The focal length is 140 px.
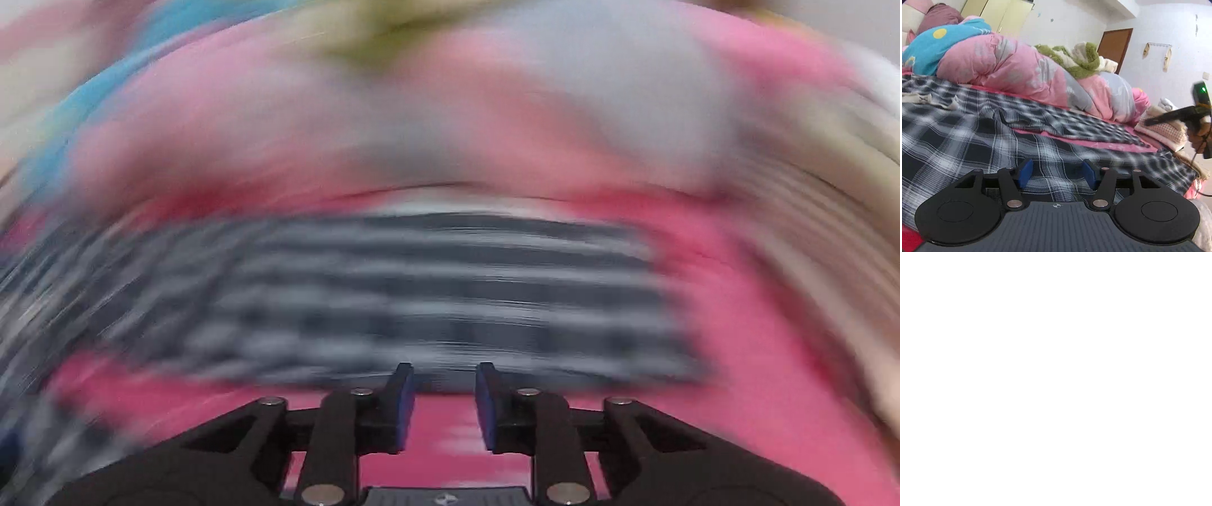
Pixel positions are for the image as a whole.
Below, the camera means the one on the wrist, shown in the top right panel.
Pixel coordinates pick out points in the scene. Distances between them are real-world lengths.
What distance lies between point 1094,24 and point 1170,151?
3057 mm

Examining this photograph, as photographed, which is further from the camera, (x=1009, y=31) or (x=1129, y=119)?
(x=1009, y=31)

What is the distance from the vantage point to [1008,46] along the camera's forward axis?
1.520 ft

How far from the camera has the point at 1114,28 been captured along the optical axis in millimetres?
2338

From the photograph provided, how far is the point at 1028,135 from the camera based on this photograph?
221 mm

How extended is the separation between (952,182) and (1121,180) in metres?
0.13

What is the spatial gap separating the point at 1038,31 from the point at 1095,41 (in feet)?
4.14

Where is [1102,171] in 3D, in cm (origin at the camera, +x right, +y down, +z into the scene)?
(3.3, 3.3, 10.1)

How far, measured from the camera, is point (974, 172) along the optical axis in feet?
0.28

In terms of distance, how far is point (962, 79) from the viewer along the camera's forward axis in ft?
1.29

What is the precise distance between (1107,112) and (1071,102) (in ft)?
0.74

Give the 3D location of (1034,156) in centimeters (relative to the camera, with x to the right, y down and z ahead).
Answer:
(-3.1, 3.8, 18.6)

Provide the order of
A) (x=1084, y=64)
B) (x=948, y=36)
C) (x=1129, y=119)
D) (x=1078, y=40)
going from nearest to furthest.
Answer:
(x=948, y=36)
(x=1084, y=64)
(x=1129, y=119)
(x=1078, y=40)

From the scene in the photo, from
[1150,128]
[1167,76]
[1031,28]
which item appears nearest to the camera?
[1150,128]

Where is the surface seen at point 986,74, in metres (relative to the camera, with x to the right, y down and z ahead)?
(-0.259, -0.190, 0.458)

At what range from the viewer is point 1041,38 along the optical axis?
2305 millimetres

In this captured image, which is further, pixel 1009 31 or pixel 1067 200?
pixel 1009 31

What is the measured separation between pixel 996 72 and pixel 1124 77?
2.17 meters

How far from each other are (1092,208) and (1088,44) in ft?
2.10

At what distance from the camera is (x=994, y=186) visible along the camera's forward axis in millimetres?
86

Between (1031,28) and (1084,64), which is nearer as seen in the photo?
(1084,64)

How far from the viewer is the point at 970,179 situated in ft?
0.26

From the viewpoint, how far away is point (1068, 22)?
7.647ft
